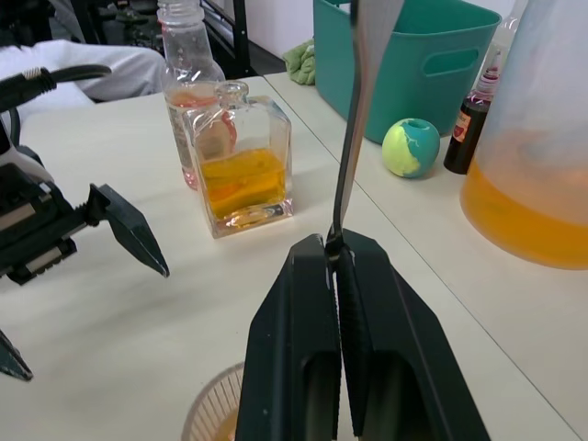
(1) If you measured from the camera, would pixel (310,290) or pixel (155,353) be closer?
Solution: pixel (310,290)
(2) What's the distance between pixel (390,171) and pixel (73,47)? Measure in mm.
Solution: 1065
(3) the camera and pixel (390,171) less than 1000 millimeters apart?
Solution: Yes.
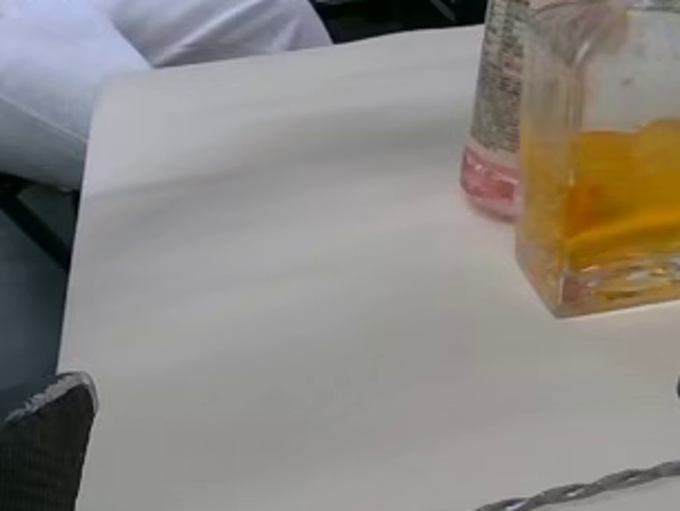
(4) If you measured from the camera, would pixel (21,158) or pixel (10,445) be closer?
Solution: pixel (10,445)
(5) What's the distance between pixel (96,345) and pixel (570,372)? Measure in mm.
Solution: 197
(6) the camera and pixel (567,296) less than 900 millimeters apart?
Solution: Yes.
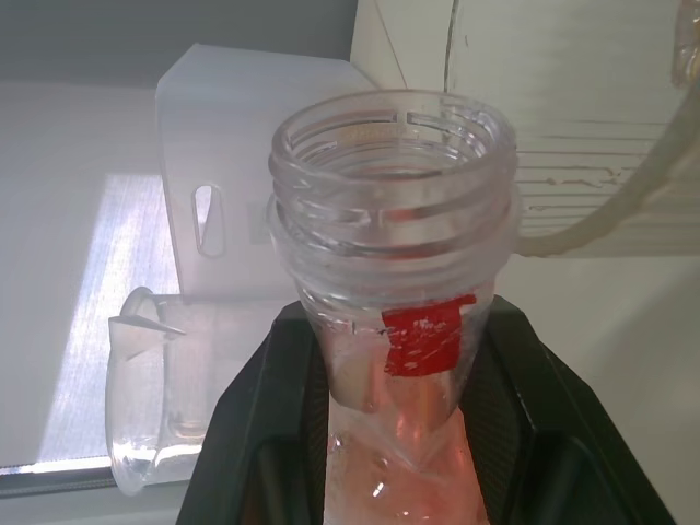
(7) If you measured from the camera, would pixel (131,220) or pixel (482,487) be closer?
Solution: pixel (482,487)
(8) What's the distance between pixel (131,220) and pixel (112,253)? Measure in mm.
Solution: 66
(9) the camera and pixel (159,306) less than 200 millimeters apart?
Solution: No.
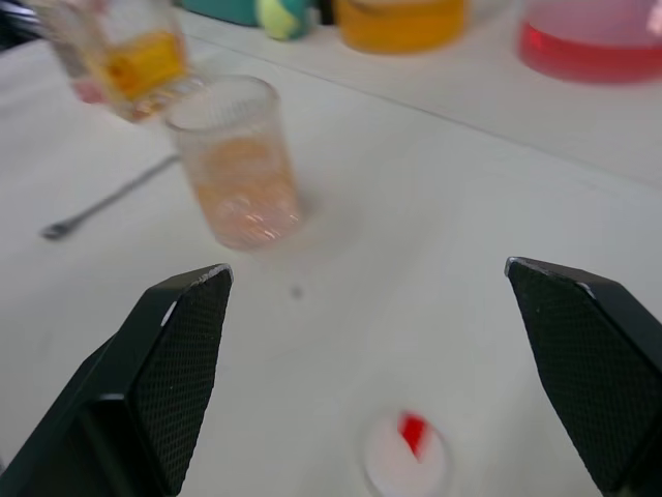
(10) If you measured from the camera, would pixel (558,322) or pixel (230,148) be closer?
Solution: pixel (558,322)
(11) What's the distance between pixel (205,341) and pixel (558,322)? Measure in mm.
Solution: 73
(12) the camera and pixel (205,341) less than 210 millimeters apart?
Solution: Yes.
